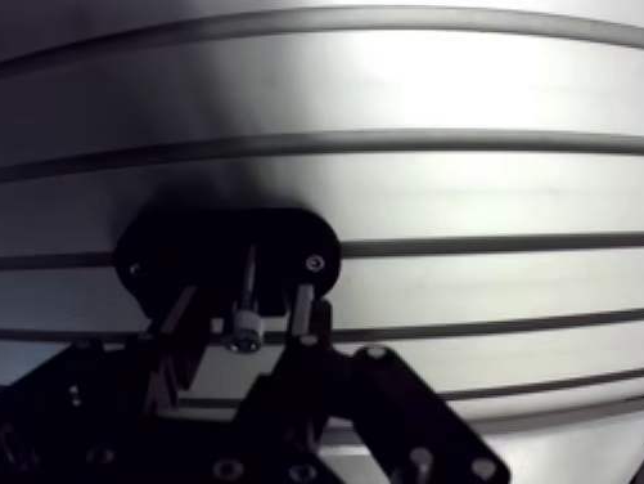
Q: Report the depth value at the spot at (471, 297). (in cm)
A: 23.1
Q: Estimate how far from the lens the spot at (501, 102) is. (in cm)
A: 18.4
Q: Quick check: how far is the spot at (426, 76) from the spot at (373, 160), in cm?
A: 4.1
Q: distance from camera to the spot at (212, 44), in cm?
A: 17.5
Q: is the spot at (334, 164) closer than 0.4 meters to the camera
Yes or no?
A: Yes
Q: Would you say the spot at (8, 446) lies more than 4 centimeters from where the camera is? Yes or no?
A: Yes
